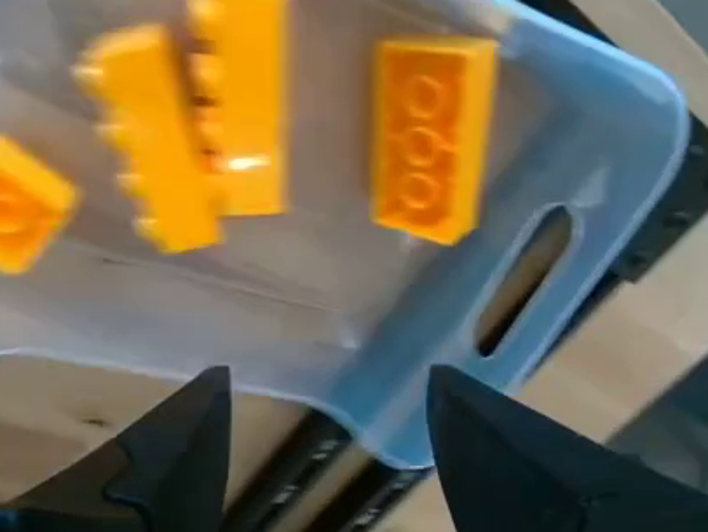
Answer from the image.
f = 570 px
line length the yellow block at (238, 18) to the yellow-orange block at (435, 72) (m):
0.065
